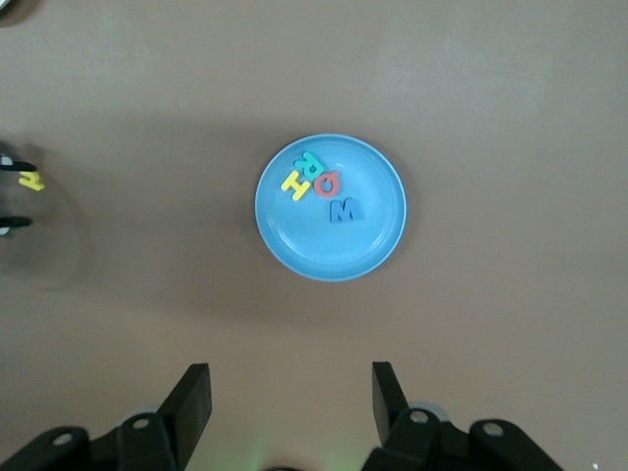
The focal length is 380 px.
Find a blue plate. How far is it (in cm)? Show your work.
Location: (330, 198)
Edges: (255, 208), (405, 208)
Size in the image = 405 - 255 = 150 px
Physical size: about 19.7 cm
Distance from the camera = focal length * physical size / size in the image = 380 * 19.7 / 150 = 49.9 cm
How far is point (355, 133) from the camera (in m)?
0.48
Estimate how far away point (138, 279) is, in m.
0.60
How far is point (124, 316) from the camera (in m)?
0.62
